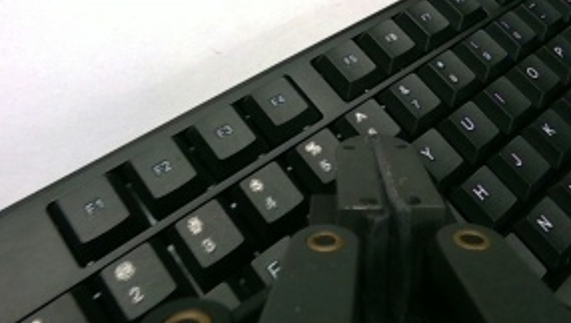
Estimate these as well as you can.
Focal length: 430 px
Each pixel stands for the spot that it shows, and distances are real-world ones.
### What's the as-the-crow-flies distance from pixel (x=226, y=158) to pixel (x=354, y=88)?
4.6 cm

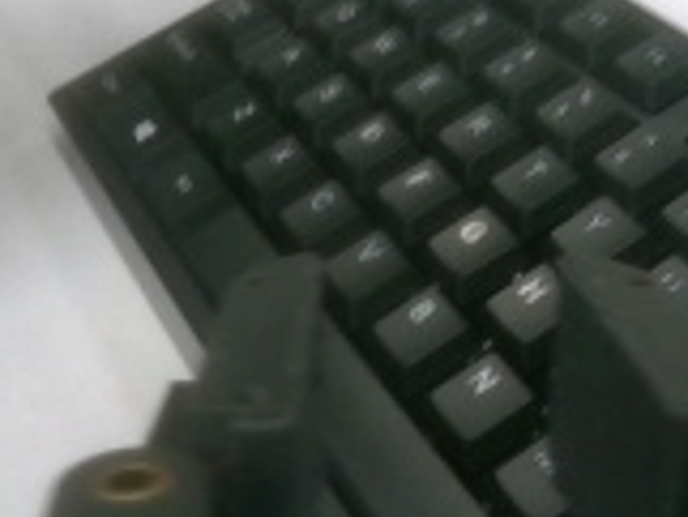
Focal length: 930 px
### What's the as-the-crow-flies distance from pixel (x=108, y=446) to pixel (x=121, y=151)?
7.3 cm

